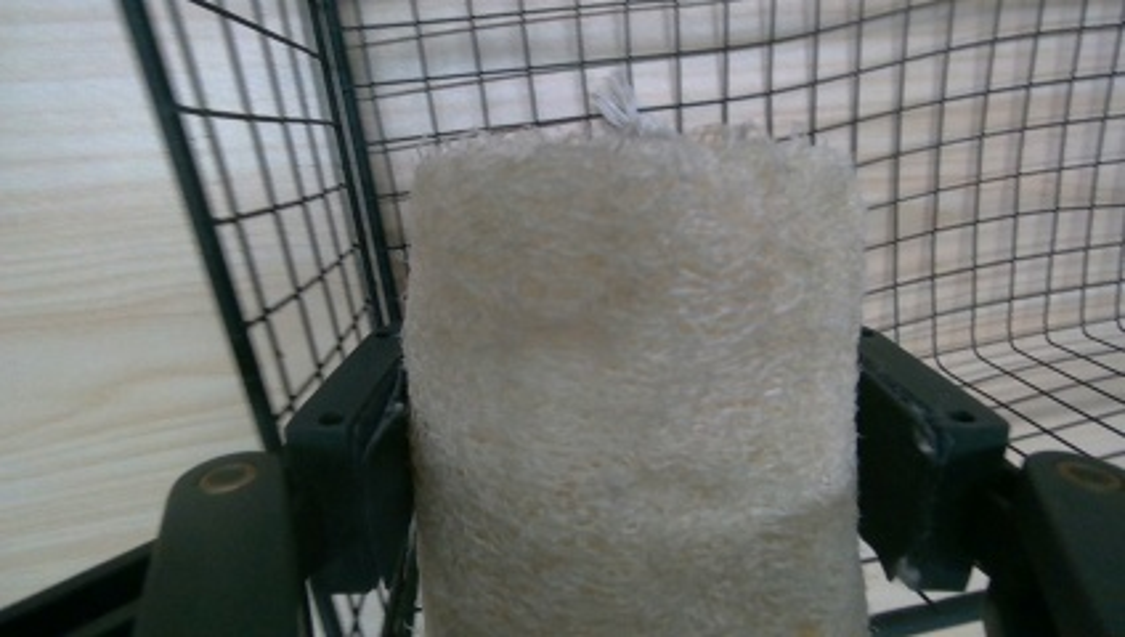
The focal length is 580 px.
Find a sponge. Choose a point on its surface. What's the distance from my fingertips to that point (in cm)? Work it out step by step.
Where the fingertips would meet: pixel (611, 357), depth ≈ 11.4 cm
Sponge: pixel (630, 386), depth ≈ 6.3 cm
Ahead = object depth - fingertip depth = 6.3 - 11.4 = -5.1 cm
Right of the fingertips ≈ -0.2 cm
Down from the fingertips ≈ 0.0 cm
Total distance = sqrt(ahead^2 + right^2 + down^2) = sqrt((-5.1)^2 + (-0.2)^2 + 0.0^2) = 5.1 cm
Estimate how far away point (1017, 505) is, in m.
0.064
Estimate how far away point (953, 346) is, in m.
0.186
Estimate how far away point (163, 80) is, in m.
0.063
